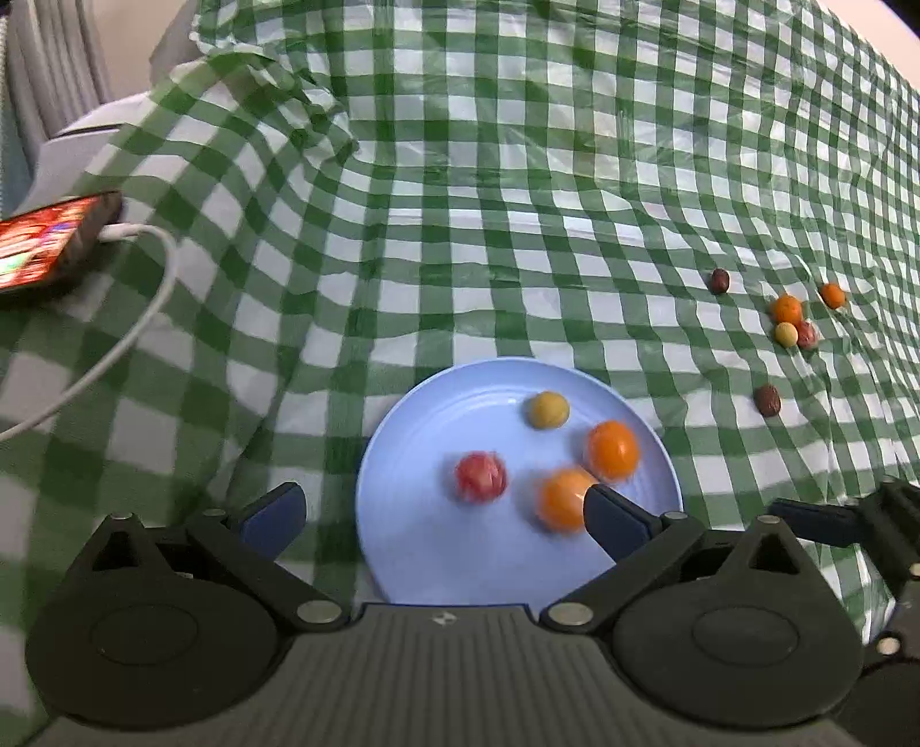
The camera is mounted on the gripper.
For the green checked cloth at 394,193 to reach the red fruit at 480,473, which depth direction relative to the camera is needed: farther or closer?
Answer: closer
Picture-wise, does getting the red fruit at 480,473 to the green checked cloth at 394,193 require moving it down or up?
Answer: up
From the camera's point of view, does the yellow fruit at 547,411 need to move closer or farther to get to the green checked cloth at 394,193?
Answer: farther
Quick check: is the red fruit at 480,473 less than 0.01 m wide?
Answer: nope
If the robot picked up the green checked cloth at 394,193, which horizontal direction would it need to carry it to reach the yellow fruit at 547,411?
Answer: right
